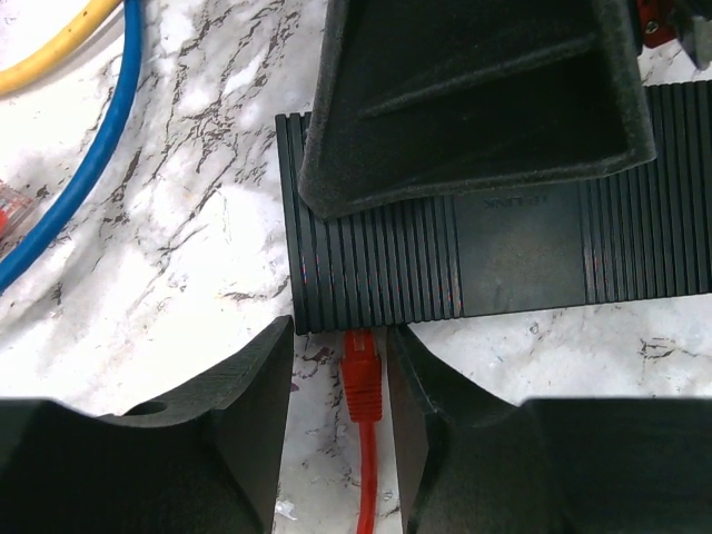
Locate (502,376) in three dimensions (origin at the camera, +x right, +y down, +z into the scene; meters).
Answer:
(0.052, 0.038, 0.159)

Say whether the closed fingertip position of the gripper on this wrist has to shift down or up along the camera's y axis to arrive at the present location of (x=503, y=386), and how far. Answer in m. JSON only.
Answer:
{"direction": "down", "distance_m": 0.023}

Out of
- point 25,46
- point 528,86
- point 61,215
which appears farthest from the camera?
point 25,46

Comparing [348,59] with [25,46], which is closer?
[348,59]

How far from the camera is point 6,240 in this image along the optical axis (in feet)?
0.50

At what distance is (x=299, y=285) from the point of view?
0.425ft

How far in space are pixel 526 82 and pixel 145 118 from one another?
13.0cm

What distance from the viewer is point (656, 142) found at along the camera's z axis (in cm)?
12.8

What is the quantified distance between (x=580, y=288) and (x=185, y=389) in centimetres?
11.1

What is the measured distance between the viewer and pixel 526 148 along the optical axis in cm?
8.7

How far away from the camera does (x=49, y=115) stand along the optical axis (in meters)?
0.15

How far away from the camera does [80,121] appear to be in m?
0.15

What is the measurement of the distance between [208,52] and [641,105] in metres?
0.14

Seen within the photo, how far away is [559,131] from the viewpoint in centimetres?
8.2

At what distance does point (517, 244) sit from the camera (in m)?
0.13

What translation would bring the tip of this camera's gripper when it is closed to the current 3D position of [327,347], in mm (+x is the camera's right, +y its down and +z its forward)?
(-5, 8, 7)

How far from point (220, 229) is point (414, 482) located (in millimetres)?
111

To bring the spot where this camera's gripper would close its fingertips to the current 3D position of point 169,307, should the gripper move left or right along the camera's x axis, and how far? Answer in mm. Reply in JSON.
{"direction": "left", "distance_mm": 61}

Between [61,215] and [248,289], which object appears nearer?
[61,215]

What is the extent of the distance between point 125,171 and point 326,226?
7.9 centimetres

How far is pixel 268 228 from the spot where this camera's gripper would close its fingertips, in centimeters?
4.3

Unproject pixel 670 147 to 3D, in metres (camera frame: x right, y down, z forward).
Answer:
(0.093, -0.037, 0.129)

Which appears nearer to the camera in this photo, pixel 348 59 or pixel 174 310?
pixel 348 59

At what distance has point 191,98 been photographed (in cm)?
15.3

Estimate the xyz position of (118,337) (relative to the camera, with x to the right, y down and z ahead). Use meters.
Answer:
(-0.086, 0.023, 0.154)

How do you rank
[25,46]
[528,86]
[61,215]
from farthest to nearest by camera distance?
[25,46], [61,215], [528,86]

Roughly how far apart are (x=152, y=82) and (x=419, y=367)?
135mm
